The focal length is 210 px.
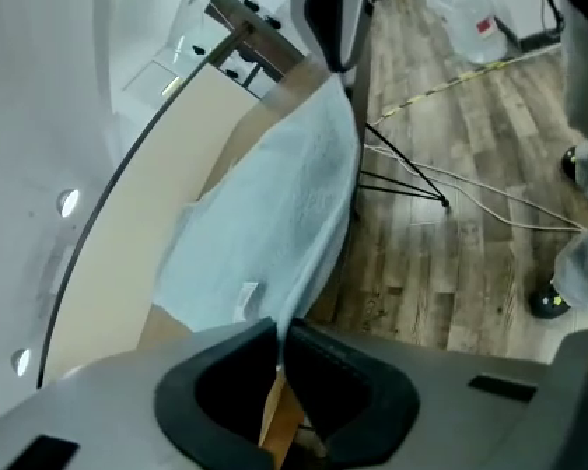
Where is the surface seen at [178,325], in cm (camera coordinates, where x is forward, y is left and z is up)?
(30.6, 18.6, -15.2)

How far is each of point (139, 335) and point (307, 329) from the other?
2.158ft

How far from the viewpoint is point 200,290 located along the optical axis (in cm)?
28.3

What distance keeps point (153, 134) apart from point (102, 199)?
10.19 inches

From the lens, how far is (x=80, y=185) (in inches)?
121.77

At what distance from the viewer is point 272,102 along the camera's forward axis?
1.552 ft

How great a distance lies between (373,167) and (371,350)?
1.133 metres

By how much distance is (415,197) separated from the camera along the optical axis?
833 millimetres

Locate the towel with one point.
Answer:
(270, 213)

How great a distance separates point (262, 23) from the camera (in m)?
0.911

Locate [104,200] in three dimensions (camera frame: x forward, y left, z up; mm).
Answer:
(459, 535, 89)

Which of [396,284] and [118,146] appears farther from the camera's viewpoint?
[118,146]

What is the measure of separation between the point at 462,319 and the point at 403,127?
951mm

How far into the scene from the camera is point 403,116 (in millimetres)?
1020

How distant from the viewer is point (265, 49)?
960 mm

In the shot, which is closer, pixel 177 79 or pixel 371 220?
pixel 371 220

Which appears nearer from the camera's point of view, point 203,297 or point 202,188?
point 203,297

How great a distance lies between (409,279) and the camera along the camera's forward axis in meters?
0.733
